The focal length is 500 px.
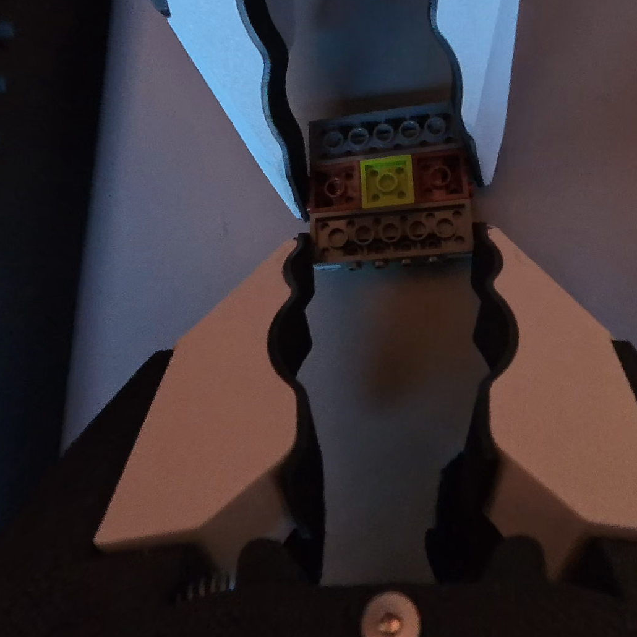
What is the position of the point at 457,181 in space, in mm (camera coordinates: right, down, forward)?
(43, -42, 143)

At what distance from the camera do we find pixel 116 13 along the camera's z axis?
204mm

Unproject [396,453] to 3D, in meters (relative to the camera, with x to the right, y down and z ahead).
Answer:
(0.025, 0.039, 0.149)

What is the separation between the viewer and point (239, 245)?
6.84 inches

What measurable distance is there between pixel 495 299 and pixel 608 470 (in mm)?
42

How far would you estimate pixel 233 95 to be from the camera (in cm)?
13.4

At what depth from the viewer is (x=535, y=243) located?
0.464 ft

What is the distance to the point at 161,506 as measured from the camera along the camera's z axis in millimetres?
72

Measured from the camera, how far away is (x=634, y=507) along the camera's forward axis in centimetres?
6.1

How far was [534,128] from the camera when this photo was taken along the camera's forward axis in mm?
145

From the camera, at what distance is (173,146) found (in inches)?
7.37

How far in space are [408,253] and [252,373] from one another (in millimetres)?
71

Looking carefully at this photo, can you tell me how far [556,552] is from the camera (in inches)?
2.52

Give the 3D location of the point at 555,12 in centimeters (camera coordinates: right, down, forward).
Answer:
(7.9, -10.2, 14.6)
